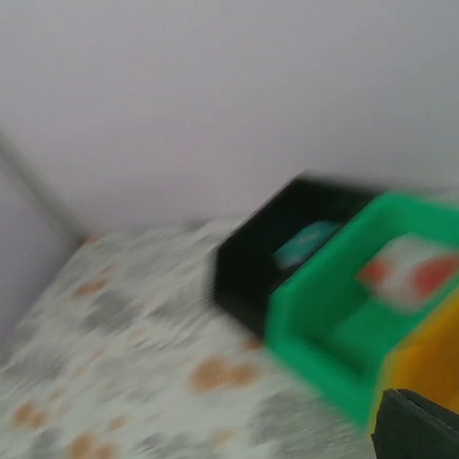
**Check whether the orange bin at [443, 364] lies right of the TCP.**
Yes.

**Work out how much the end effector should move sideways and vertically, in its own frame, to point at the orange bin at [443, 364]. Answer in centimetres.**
Shift 18.5 cm to the right and 12.6 cm down.

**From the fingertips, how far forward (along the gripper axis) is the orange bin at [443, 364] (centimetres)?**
17.7 cm in the pointing direction.

